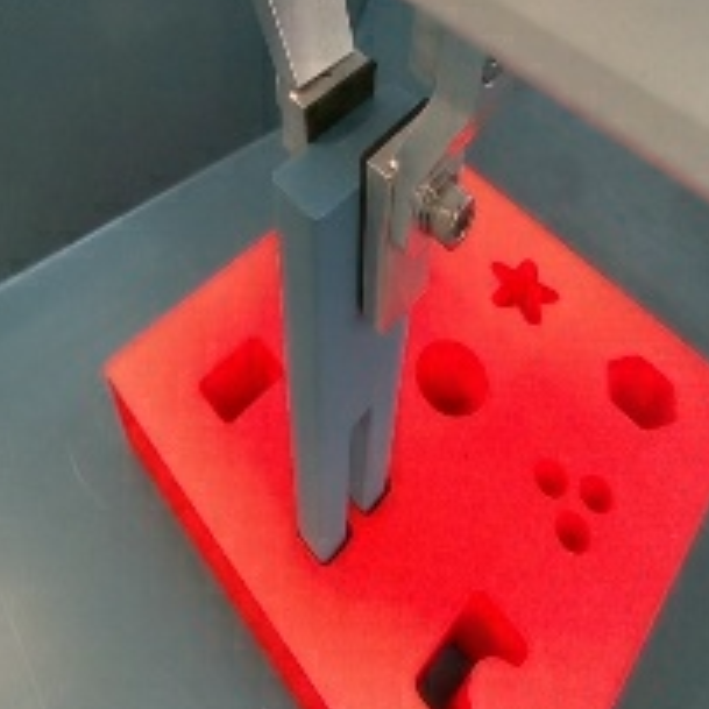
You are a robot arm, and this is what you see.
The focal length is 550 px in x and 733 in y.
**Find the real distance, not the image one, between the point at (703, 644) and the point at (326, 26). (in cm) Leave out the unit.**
27.9

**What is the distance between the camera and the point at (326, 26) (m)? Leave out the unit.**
0.128

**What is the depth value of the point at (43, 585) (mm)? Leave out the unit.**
253

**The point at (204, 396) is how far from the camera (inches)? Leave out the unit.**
10.2

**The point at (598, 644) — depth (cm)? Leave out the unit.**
21.2

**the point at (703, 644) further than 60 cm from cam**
no

